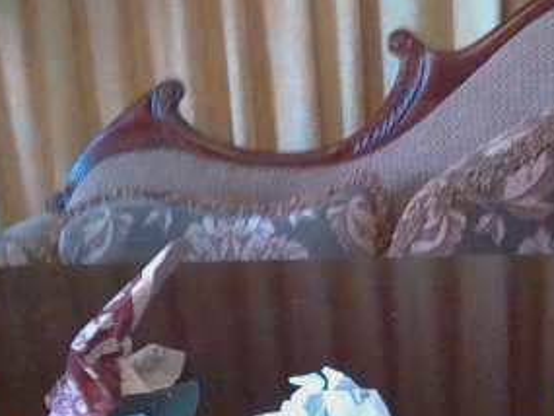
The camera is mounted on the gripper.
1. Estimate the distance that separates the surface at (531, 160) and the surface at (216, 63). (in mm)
~1187 mm
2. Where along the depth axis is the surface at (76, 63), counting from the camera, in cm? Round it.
~244 cm
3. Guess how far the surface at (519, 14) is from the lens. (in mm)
~1644 mm
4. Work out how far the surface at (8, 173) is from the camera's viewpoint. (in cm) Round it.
~257 cm
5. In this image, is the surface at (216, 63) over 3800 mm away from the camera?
no
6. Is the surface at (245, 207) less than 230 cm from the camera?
yes
